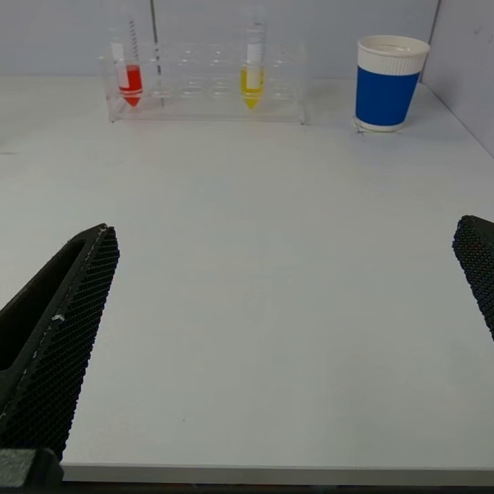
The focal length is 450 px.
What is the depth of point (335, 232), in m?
0.363
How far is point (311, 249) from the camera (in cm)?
34.6
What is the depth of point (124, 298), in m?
0.301
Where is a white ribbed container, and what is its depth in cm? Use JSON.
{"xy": [390, 53], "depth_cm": 45.9}
